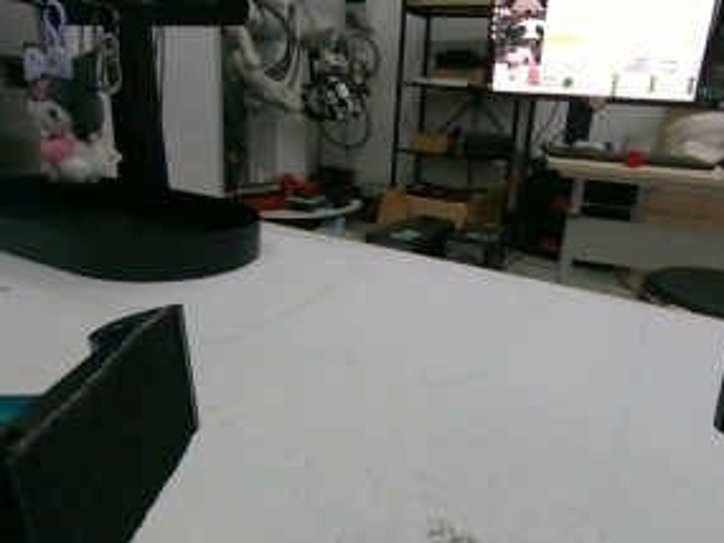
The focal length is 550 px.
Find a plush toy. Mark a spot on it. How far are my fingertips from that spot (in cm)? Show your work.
Where the fingertips would meet: at (440, 335), depth ≈ 11.2 cm
Plush toy: at (64, 107), depth ≈ 48.9 cm
Forward = object depth − fingertip depth = 48.9 − 11.2 = 37.7 cm
Right of the fingertips ≈ -30.4 cm
Down from the fingertips ≈ -18.1 cm
Straight-line distance = √(forward² + right² + down²) = √(37.7² + (-30.4)² + (-18.1)²) = 51.7 cm
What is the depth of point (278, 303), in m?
0.359
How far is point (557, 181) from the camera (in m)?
2.728
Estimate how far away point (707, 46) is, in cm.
149.9
